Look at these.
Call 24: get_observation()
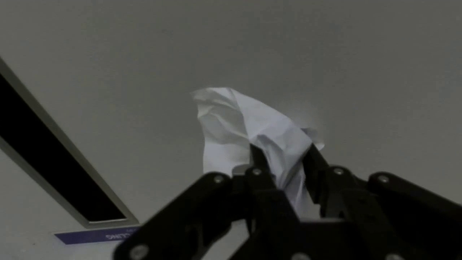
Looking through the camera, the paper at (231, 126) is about 17 cm away.
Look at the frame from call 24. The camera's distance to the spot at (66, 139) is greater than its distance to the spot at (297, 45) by 7 cm.
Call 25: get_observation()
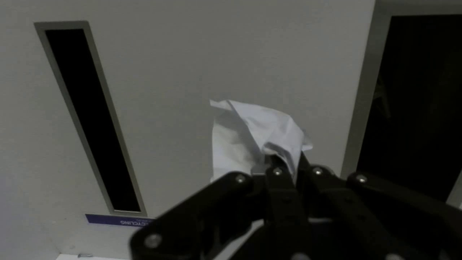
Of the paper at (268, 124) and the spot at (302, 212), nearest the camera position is the spot at (302, 212).
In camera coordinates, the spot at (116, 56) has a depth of 32 cm.
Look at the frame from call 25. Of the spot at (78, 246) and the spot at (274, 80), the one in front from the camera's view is the spot at (274, 80).
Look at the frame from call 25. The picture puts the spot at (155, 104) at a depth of 34 cm.
